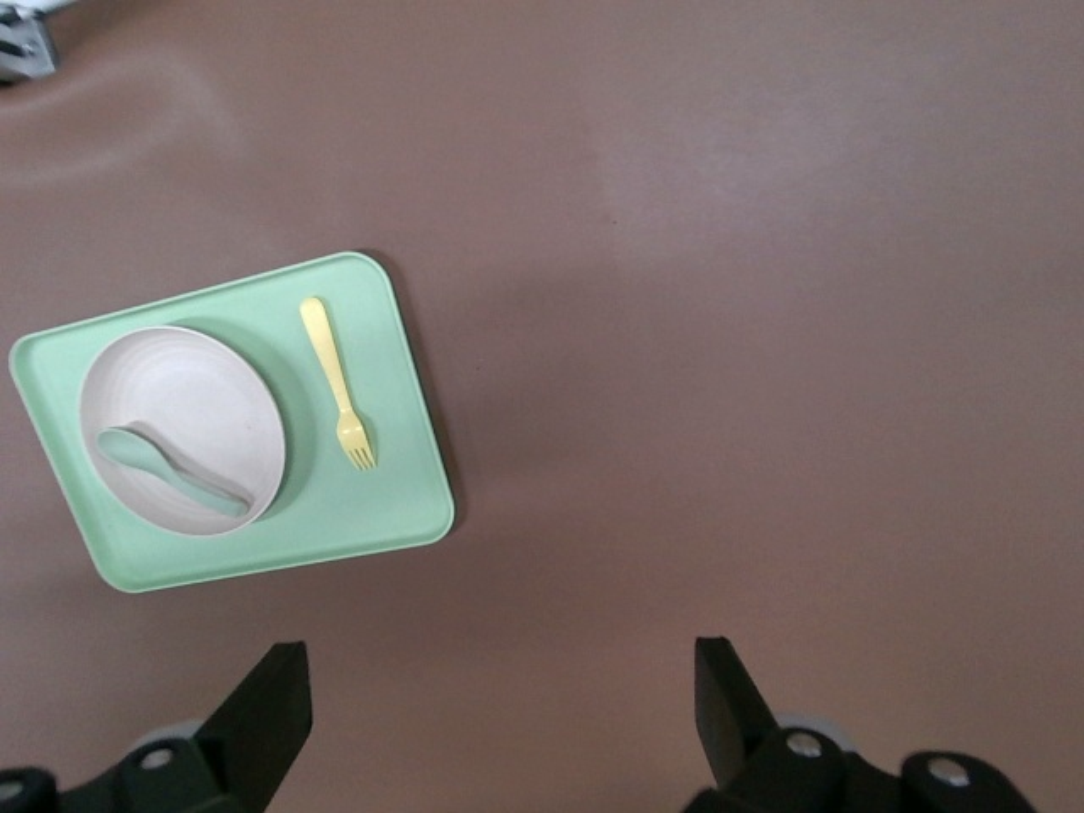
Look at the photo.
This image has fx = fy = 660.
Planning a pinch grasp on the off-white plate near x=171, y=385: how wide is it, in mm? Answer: Approximately 198 millimeters
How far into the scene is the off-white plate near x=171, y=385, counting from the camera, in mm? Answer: Approximately 590 millimeters
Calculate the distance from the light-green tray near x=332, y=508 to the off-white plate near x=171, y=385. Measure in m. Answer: Approximately 0.183 meters
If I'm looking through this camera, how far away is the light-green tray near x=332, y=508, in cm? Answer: Approximately 60.7 centimeters
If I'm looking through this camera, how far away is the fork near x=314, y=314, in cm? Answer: Approximately 55.7 centimeters
